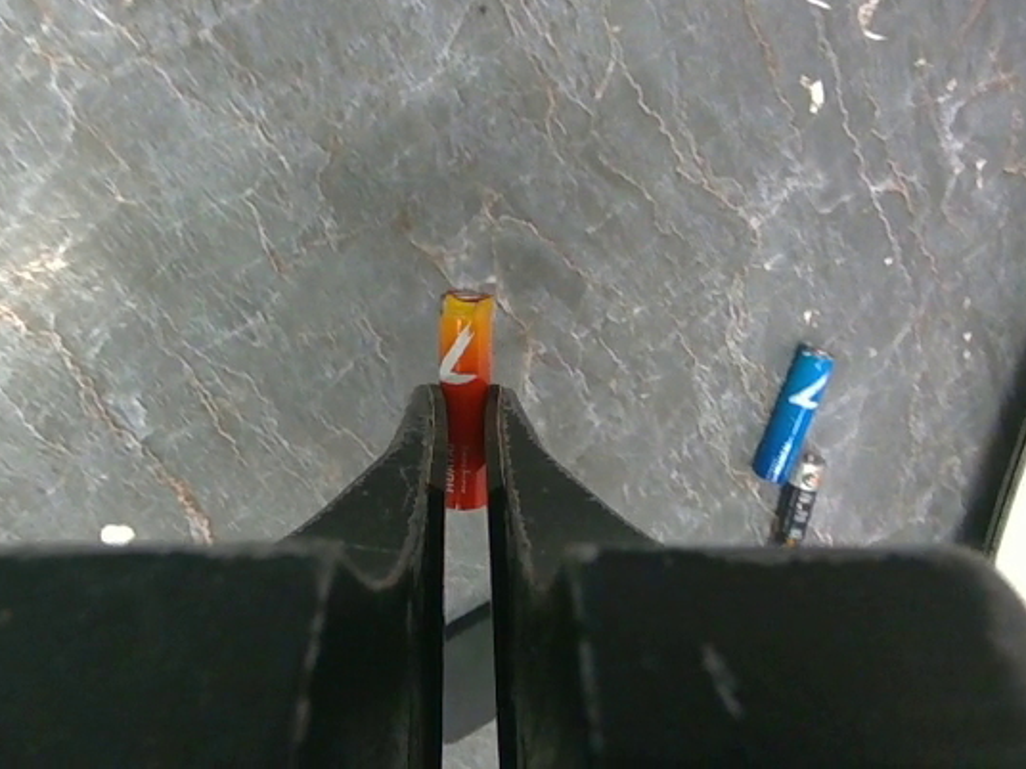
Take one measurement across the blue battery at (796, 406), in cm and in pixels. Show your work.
Physical span: about 4.2 cm
Edge pixels: (768, 478), (819, 351)
Span in pixels = sqrt((819 - 768)^2 + (478 - 351)^2) = 137 px
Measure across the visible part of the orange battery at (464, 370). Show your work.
Physical span: about 4.0 cm
Edge pixels: (459, 508), (468, 292)
Span in pixels = sqrt((468 - 459)^2 + (508 - 292)^2) = 216 px
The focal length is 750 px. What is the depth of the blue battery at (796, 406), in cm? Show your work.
Depth = focal length * physical span / span in pixels = 750 * 4.2 / 137 = 23.0 cm
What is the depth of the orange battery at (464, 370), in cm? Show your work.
Depth = focal length * physical span / span in pixels = 750 * 4.0 / 216 = 13.9 cm
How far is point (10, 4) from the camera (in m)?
0.127
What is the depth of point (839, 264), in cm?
22.1
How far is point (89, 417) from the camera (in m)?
0.153
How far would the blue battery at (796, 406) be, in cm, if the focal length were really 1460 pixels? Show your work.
Depth = focal length * physical span / span in pixels = 1460 * 4.2 / 137 = 44.8 cm
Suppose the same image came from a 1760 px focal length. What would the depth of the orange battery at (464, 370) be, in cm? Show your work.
Depth = focal length * physical span / span in pixels = 1760 * 4.0 / 216 = 32.6 cm
